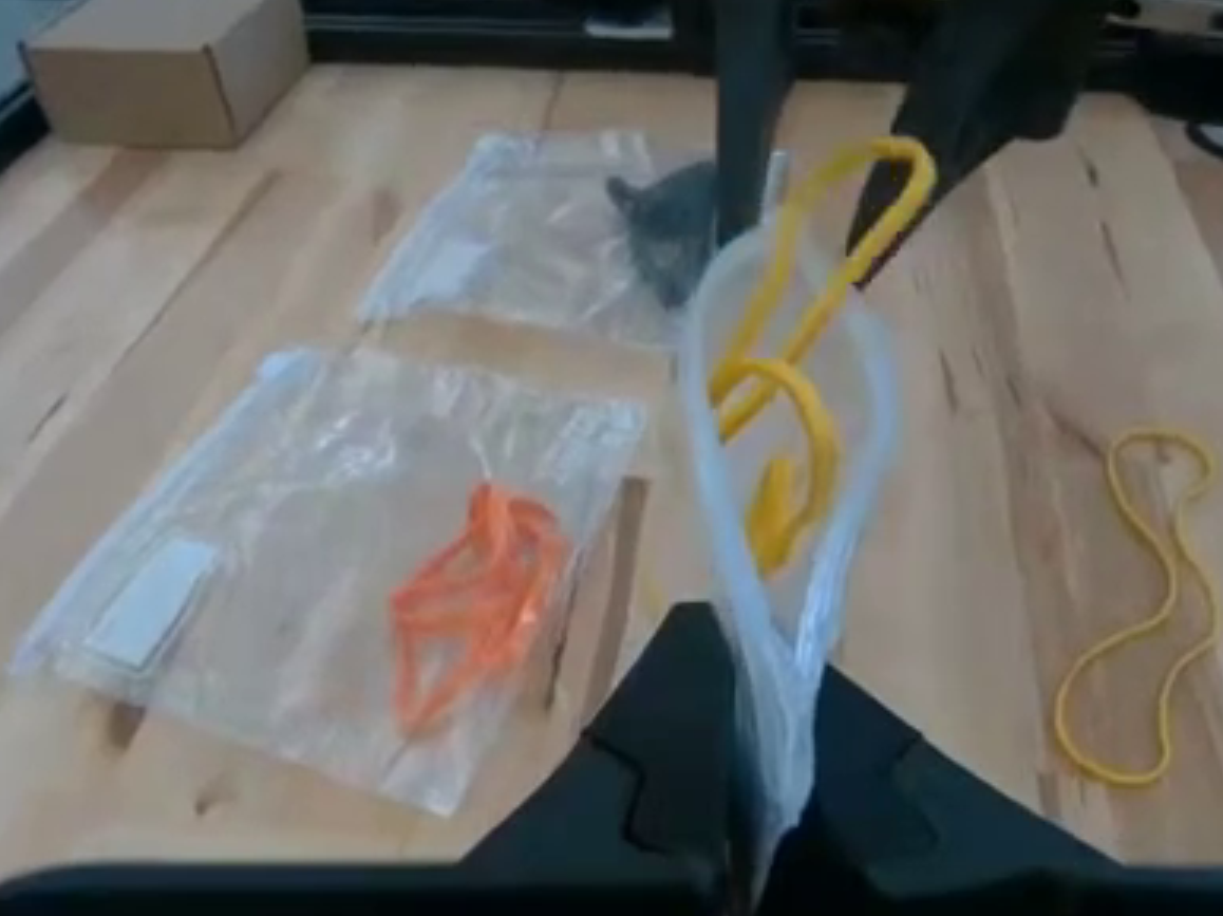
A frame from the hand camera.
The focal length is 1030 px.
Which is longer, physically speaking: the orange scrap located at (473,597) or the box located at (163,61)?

The box

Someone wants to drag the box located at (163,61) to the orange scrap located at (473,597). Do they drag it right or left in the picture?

Right

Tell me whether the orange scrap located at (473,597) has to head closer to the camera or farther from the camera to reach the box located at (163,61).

Farther

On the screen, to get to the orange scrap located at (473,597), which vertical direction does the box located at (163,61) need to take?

Down

